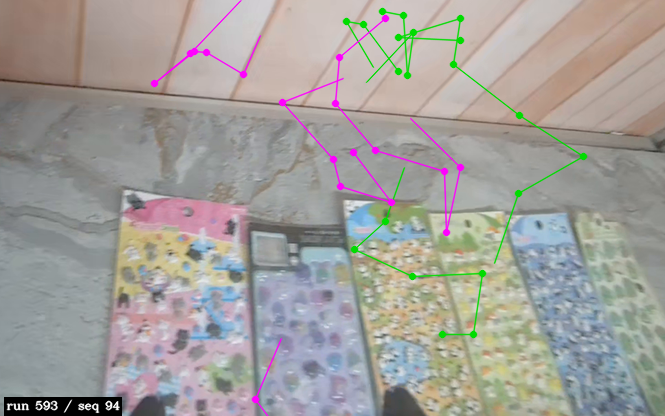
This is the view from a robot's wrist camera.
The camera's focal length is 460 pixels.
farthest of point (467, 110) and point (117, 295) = point (467, 110)
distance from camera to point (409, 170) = 46 cm
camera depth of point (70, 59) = 31 cm
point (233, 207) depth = 36 cm
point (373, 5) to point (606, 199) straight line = 40 cm
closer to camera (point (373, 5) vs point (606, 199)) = point (373, 5)
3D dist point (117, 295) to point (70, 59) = 17 cm
